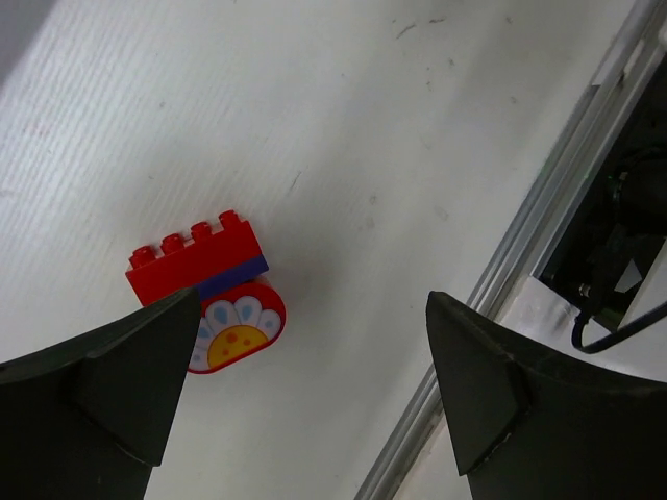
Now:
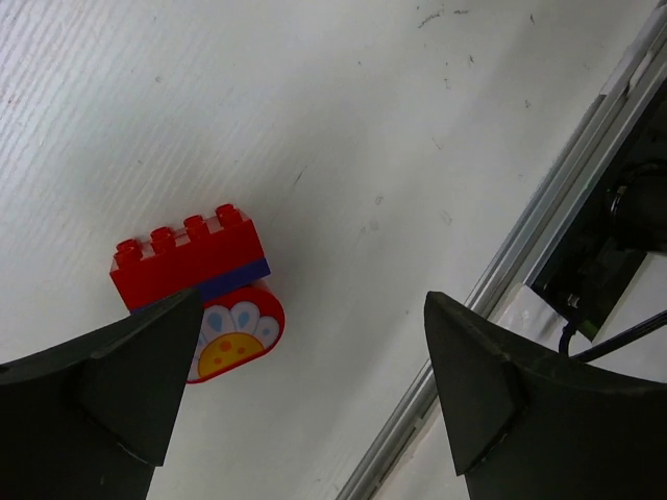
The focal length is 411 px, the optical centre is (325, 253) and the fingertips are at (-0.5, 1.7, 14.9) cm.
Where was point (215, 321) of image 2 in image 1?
[220, 314]
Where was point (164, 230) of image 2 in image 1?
[173, 236]
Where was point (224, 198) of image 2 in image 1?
[227, 205]
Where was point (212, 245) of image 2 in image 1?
[214, 245]
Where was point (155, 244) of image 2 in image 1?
[164, 246]
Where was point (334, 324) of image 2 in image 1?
[338, 318]
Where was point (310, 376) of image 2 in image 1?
[319, 369]
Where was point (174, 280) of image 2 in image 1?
[182, 278]
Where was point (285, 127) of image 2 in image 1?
[278, 138]
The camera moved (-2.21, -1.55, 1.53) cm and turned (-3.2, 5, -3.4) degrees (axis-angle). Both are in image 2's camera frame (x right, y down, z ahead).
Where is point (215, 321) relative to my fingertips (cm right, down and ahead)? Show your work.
In image 1: (220, 314)
Lens distortion: small
Without the rotation = (220, 314) rotated by (3.2, -5, 3.4) degrees = (179, 285)
Shift in x = 179 − 215 = -36 px
Pixels from centre = 179 − 325 = -146 px
Depth = (focal length × move right − pixels from centre × move ahead) / shift = (411 × (-2.21) − (-146) × 1.53) / (-36) = (-908.31 − (-223.38)) / (-36) = -684.93 / (-36) = 19.0 cm
Right of the camera = (x − centre x) × depth / focal length = (215 − 325) × 19.0 / 411 = -5.1 cm
Down from the camera = (y − centre y) × depth / focal length = (321 − 253) × 19.0 / 411 = 3.1 cm
From the fingertips = (right, down, depth) − fingertips = (-5.1, 3.1, 19.0) − (-0.5, 1.7, 14.9) = (-4.6, 1.4, 4.1) cm
Between the fingers? no
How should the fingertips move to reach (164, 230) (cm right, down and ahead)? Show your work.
In image 1: (173, 236)
Lens distortion: small
Without the rotation = (173, 236) rotated by (3.2, -5, 3.4) degrees = (132, 201)
Shift in x = 132 − 164 = -32 px
Pixels from centre = 132 − 325 = -193 px
Depth = (focal length × move right − pixels from centre × move ahead) / shift = (411 × (-2.21) − (-193) × 1.53) / (-32) = (-908.31 − (-295.29)) / (-32) = -613.02 / (-32) = 19.2 cm
Right of the camera = (x − centre x) × depth / focal length = (164 − 325) × 19.2 / 411 = -7.5 cm
Down from the camera = (y − centre y) × depth / focal length = (230 − 253) × 19.2 / 411 = -1.1 cm
From the fingertips = (right, down, depth) − fingertips = (-7.5, -1.1, 19.2) − (-0.5, 1.7, 14.9) = (-7.0, -2.8, 4.3) cm
Between the fingers? no
